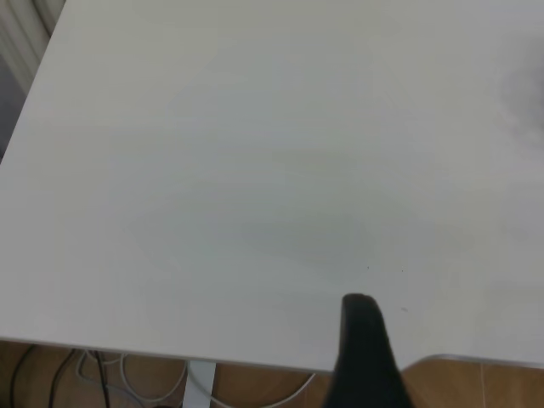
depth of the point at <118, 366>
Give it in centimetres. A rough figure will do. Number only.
120
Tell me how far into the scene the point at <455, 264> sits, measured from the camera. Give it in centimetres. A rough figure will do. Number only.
49
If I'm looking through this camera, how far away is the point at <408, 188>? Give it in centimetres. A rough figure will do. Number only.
53
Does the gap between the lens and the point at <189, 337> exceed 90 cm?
No.
